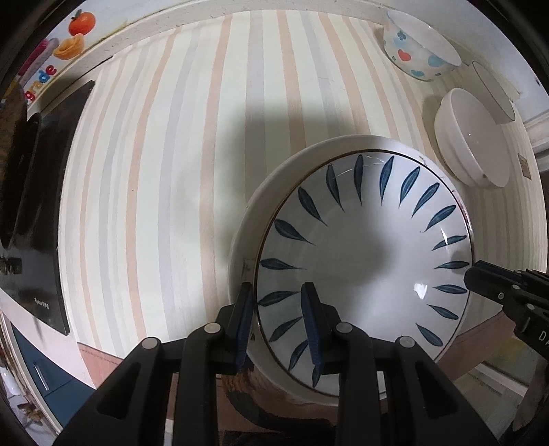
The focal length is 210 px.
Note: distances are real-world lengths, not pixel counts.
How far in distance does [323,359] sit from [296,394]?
0.080 m

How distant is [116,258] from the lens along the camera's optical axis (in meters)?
0.203

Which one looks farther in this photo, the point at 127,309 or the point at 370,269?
the point at 127,309

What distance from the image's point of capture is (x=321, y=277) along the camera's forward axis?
0.148m

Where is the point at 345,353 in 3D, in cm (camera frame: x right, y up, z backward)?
(2.5, -4.4, -6.6)

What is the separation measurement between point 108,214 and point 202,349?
0.242m

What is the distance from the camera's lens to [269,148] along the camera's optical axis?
205mm

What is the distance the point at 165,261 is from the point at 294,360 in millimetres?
165

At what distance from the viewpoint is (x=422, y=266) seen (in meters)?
0.145

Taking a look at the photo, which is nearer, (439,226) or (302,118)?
(439,226)

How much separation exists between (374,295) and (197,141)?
230mm

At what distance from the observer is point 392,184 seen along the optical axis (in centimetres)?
14.1

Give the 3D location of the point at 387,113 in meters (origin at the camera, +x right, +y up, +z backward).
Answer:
(0.140, 0.151, -0.207)

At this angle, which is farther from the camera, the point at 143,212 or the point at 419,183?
the point at 143,212

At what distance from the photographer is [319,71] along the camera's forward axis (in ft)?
0.679

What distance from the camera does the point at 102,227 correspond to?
203 millimetres

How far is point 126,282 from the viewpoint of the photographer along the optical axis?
20.2cm
